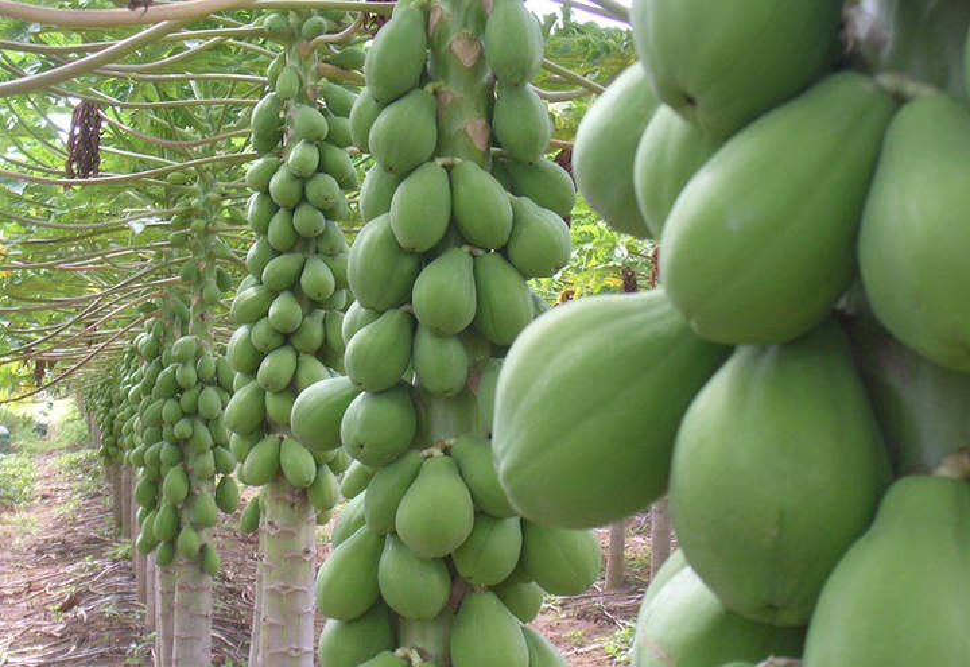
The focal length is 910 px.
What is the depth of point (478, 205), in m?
1.68
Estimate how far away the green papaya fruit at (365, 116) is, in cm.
180.5
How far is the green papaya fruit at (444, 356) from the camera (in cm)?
167.0
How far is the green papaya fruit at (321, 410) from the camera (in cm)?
179.3
